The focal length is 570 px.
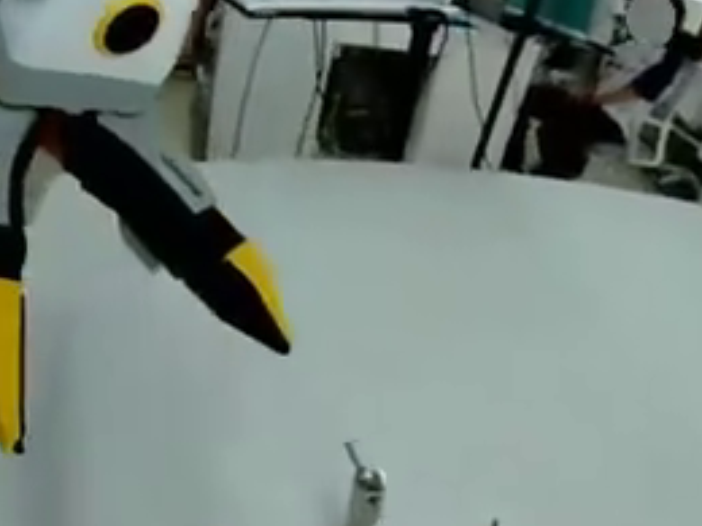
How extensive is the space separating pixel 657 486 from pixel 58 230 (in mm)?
500

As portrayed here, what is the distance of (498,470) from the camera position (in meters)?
0.294

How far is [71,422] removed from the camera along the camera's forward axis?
0.286 meters

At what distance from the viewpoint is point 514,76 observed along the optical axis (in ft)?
7.039

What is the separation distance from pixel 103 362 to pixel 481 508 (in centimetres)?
24.0

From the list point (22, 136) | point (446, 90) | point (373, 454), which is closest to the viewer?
point (22, 136)

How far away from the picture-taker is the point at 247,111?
1.987 meters

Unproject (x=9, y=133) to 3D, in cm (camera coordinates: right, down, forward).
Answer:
(-12.2, -5.4, 17.6)

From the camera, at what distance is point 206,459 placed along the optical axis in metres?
0.278

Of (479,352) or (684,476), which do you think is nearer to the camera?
(684,476)

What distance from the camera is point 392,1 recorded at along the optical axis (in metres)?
0.652

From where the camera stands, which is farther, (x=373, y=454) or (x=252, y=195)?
(x=252, y=195)

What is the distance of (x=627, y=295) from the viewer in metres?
0.492

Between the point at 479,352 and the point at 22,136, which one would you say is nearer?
the point at 22,136

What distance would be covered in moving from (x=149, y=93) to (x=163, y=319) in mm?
185

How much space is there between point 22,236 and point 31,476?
0.159 m

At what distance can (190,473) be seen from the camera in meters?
0.270

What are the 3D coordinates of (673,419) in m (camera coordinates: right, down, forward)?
(0.230, 0.105, 0.352)

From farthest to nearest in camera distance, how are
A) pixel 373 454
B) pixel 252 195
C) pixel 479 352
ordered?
pixel 252 195 → pixel 479 352 → pixel 373 454

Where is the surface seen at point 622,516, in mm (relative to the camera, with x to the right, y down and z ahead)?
(153, 140, 274)

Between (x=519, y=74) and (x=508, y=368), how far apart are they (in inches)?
79.65

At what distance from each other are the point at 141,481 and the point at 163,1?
217 millimetres

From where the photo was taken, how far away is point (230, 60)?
6.470 feet
